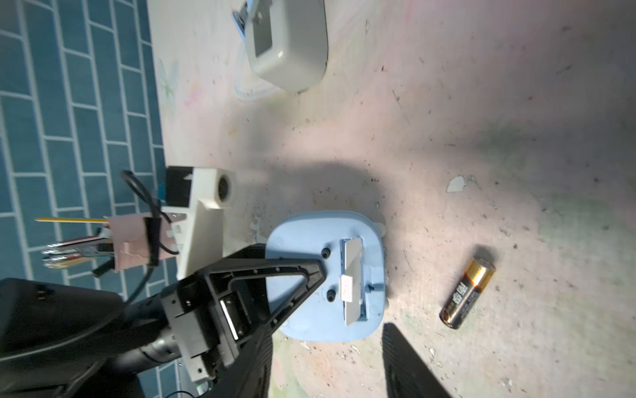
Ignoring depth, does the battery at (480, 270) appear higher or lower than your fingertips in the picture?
higher
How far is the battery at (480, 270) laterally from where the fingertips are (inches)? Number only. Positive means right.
3.9
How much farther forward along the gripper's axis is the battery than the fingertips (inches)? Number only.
1.9
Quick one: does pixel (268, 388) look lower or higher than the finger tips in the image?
lower
